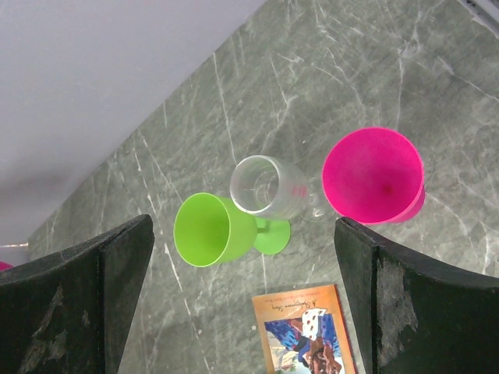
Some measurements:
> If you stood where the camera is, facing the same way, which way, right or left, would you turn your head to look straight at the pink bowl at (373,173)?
right
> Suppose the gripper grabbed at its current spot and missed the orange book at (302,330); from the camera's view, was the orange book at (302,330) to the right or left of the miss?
right
